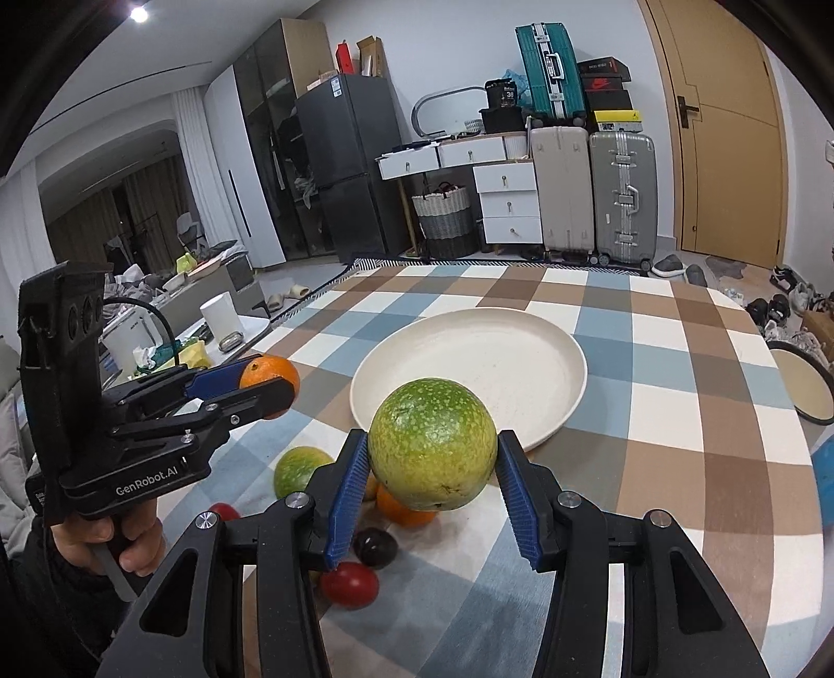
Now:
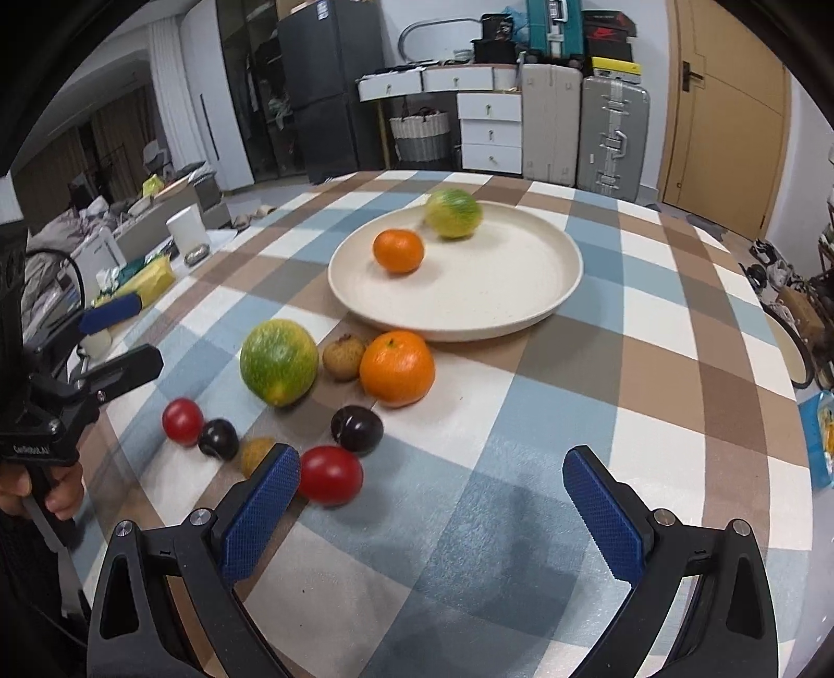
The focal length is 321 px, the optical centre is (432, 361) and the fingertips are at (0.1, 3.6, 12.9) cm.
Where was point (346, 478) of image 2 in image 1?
[364, 588]
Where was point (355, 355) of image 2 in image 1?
[373, 477]
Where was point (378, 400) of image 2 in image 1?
[393, 523]
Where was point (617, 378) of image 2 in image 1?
[618, 486]
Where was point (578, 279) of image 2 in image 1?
[583, 389]
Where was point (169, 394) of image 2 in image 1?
[209, 493]
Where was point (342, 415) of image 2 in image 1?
[361, 537]
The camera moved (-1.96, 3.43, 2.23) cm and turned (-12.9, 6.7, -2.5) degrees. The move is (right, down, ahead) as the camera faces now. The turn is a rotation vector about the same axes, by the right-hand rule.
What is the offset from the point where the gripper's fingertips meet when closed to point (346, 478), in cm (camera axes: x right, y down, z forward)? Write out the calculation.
Same point in image 1: (364, 588)
Lens distortion: too large to triangulate
Depth by eye ≈ 12.8 cm
Right of the camera ≈ -3.7 cm
Down from the camera ≈ 5.0 cm
From the fingertips = (right, down, depth) − fingertips = (-3.7, 5.0, 12.8) − (0.1, 3.6, 12.9) = (-3.8, 1.4, -0.1) cm
Would closing now pinch that exact spot? maybe
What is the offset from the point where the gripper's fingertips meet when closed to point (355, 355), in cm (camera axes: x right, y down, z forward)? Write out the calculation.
Same point in image 1: (373, 477)
Lens distortion: too large to triangulate
Depth by eye ≈ 18.0 cm
Right of the camera = (x − centre x) × depth ÷ focal length = (355 − 432) × 18.0 ÷ 321 = -4.3 cm
Down from the camera = (y − centre y) × depth ÷ focal length = (355 − 361) × 18.0 ÷ 321 = -0.3 cm
From the fingertips = (right, down, depth) − fingertips = (-4.3, -0.3, 18.0) − (0.1, 3.6, 12.9) = (-4.4, -3.9, 5.1) cm
Would closing now pinch that exact spot? no
